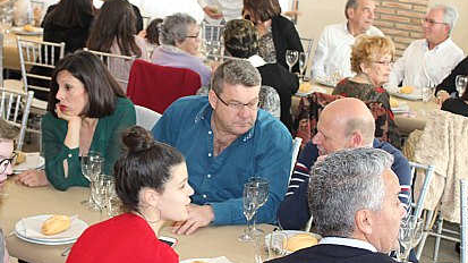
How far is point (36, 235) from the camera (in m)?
2.939
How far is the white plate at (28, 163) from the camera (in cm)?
375.0
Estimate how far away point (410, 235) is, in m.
2.578
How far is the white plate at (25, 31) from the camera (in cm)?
737.9
